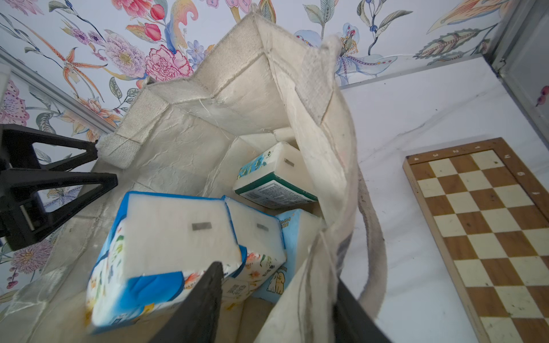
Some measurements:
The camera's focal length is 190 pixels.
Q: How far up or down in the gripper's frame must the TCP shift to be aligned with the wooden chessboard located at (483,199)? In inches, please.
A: 2.5 inches down
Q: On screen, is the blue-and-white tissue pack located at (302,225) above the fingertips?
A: yes
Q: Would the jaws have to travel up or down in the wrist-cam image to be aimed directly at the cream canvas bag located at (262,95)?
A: up
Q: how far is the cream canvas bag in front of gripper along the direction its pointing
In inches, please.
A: roughly 6.0 inches
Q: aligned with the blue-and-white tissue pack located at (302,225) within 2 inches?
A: no
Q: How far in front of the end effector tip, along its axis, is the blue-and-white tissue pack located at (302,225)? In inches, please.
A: roughly 4.2 inches
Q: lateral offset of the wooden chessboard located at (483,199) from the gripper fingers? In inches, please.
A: 11.1 inches right
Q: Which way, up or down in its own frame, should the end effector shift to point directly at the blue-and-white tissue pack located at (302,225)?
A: down
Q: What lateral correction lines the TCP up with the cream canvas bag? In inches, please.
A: 0.3 inches left
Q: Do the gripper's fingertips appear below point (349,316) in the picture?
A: no
